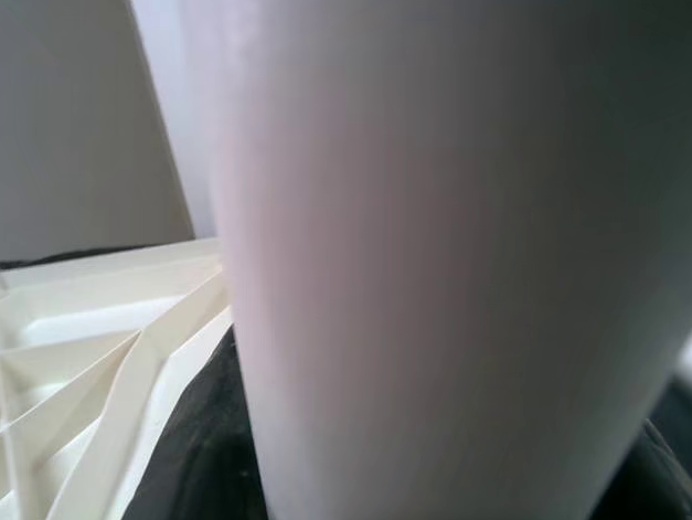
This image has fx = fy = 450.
- range to the point at (x=515, y=250): 46 mm
- the point at (x=607, y=379) depth value: 55 mm
- distance camera to the point at (x=421, y=89): 43 mm
- lens-to-point at (x=680, y=149) distance: 44 mm
- measured depth of the point at (x=422, y=396): 54 mm
- the point at (x=525, y=412) distance from viewpoint: 56 mm
- the point at (x=265, y=167) observed depth: 51 mm
